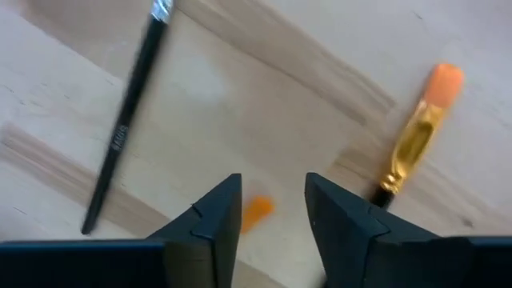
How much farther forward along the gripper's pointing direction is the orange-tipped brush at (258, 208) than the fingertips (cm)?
0.8 cm
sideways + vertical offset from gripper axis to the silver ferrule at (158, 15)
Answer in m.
0.047 m to the left, then 0.066 m up
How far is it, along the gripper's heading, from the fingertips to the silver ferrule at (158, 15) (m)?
0.013 m
